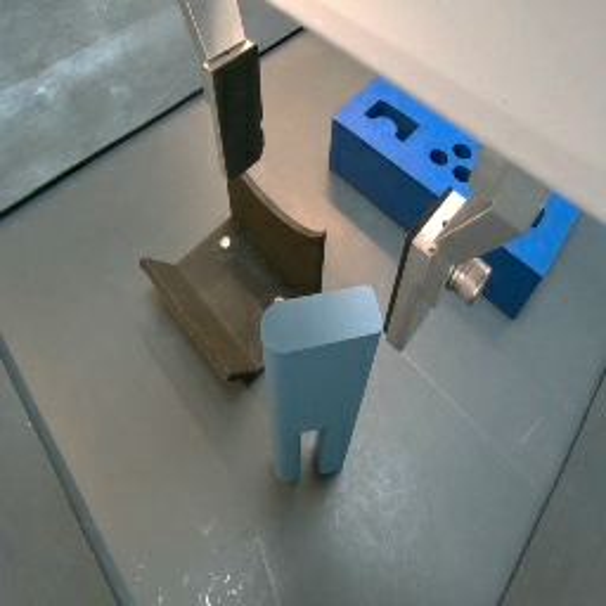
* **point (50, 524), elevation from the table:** 20 millimetres.
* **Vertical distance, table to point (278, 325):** 150 millimetres.
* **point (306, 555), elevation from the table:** 0 millimetres.
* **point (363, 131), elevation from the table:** 49 millimetres.
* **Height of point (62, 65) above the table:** 59 millimetres.
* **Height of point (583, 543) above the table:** 29 millimetres.
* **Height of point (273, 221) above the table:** 49 millimetres.
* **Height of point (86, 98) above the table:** 36 millimetres.
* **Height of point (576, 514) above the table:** 22 millimetres.
